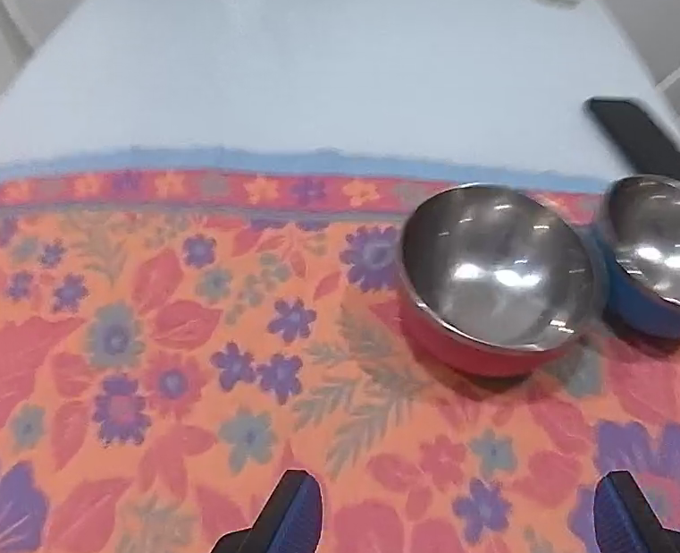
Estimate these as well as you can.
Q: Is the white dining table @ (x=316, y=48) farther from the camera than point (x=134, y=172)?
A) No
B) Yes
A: B) Yes
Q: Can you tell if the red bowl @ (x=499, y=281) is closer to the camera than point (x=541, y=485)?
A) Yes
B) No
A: B) No
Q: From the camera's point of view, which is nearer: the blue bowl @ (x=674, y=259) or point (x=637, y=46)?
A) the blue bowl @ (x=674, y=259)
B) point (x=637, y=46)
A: A) the blue bowl @ (x=674, y=259)
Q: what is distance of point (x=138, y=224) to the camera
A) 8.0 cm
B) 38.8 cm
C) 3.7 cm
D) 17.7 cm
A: B) 38.8 cm
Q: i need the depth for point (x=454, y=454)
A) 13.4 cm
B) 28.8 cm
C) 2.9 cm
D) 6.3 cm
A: B) 28.8 cm
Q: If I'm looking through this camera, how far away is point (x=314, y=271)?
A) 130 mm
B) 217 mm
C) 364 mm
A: C) 364 mm
